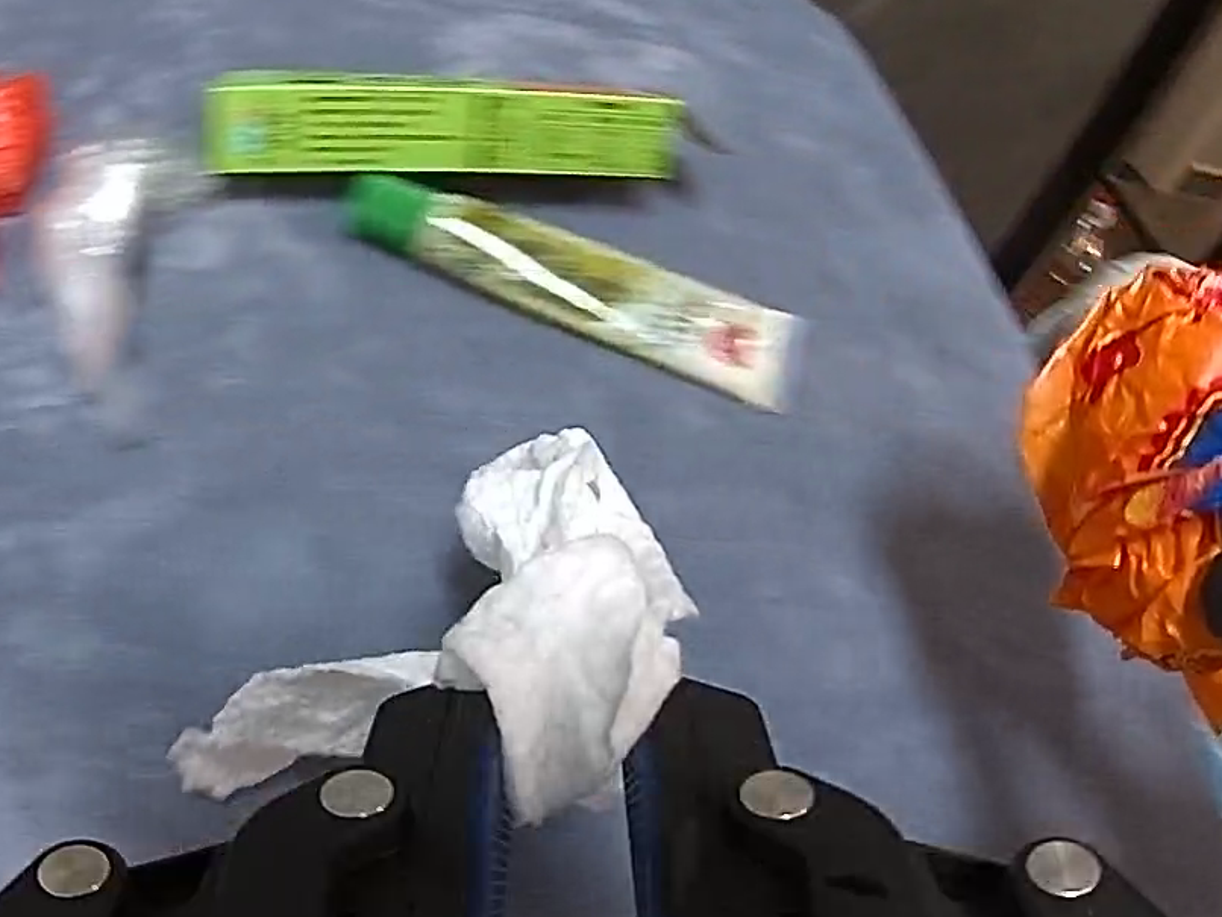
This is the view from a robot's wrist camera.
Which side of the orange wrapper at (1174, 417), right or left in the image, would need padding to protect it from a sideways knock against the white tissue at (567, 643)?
Left.
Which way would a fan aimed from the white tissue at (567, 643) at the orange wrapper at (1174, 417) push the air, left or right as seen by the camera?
Right.
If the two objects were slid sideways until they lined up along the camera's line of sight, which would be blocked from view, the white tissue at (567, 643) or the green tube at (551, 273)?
The green tube.
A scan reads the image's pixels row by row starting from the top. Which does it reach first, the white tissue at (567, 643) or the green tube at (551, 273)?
The green tube.
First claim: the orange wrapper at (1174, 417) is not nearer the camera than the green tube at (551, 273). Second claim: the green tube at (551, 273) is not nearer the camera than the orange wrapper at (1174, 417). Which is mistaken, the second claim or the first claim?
The first claim.
